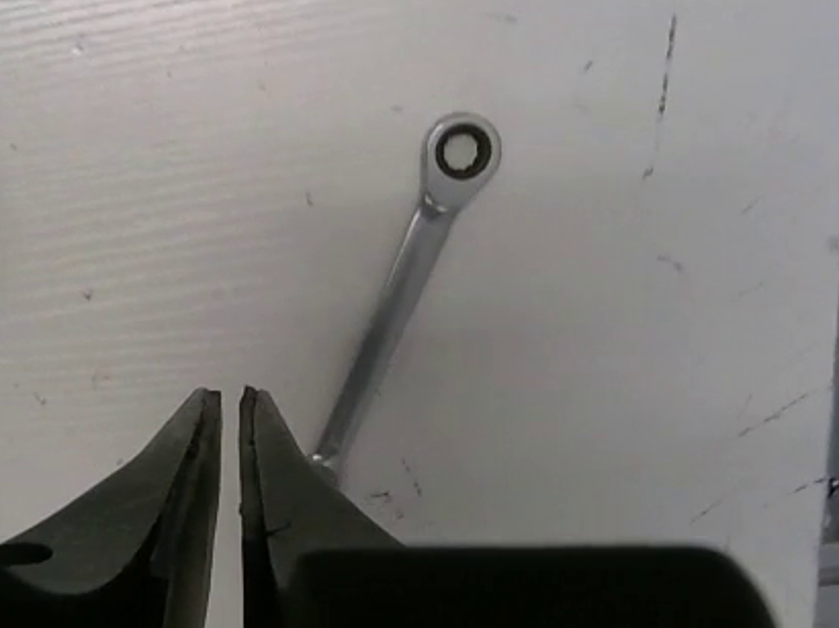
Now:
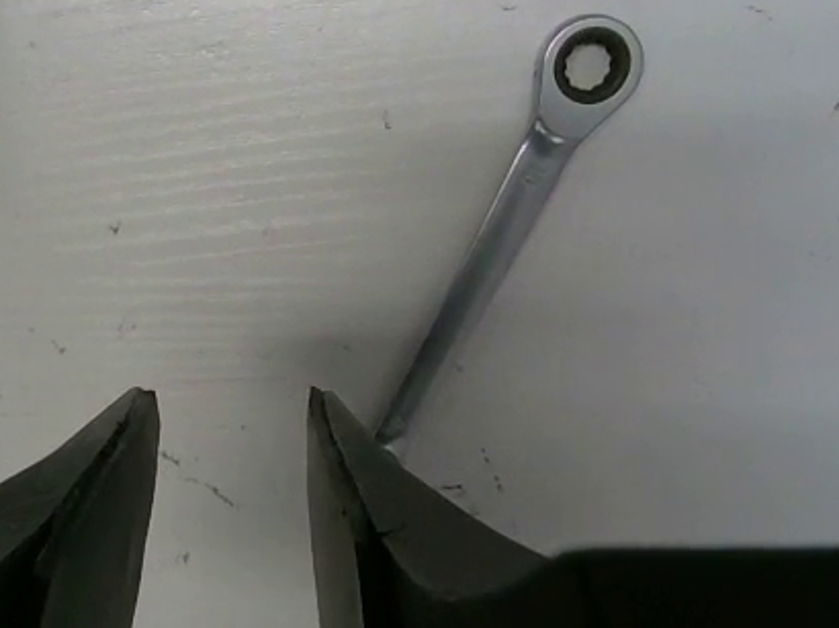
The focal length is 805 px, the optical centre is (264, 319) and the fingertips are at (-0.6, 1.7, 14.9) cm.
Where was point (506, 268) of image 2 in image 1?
[410, 312]
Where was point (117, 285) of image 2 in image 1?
[91, 342]
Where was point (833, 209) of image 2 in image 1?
[652, 252]
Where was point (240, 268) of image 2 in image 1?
[195, 323]
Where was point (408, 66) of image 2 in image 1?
[323, 155]
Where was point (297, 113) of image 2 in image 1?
[236, 195]
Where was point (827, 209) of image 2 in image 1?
[648, 252]
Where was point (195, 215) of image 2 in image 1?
[156, 281]
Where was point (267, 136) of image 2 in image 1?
[212, 214]
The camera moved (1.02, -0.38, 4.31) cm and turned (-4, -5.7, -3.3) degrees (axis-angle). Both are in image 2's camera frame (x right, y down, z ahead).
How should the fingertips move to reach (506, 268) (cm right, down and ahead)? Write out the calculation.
Same point in image 1: (410, 312)
Lens distortion: small
Without the rotation = (410, 312) rotated by (4, 5.7, 3.3) degrees = (497, 266)
Disparity in x = 497 - 506 = -9 px, too small to triangulate
Depth by eye ≈ 20.0 cm
Right of the camera = (x - centre x) * depth / focal length = (506 - 264) * 20.0 / 805 = 6.0 cm
Down from the camera = (y - centre y) * depth / focal length = (268 - 319) * 20.0 / 805 = -1.3 cm
Offset = (right, down, depth) - fingertips = (6.0, -1.3, 20.0) - (-0.6, 1.7, 14.9) = (6.6, -3.0, 5.1) cm
Would closing now pinch that exact spot? no
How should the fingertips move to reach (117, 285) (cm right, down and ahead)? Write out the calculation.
Same point in image 1: (91, 342)
Lens distortion: small
Without the rotation = (91, 342) rotated by (4, 5.7, 3.3) degrees = (174, 278)
Disparity in x = 174 - 117 = 57 px
Pixels from centre = 174 - 264 = -90 px
Depth = (focal length * move right - pixels from centre * move ahead) / disparity = (805 * 1.02 - (-90) * 4.31) / 57 = (821.1 - (-387.9)) / 57 = 1209 / 57 = 21.2 cm
Right of the camera = (x - centre x) * depth / focal length = (117 - 264) * 21.2 / 805 = -3.9 cm
Down from the camera = (y - centre y) * depth / focal length = (285 - 319) * 21.2 / 805 = -0.9 cm
Offset = (right, down, depth) - fingertips = (-3.9, -0.9, 21.2) - (-0.6, 1.7, 14.9) = (-3.3, -2.6, 6.3) cm
Would closing now pinch that exact spot? no
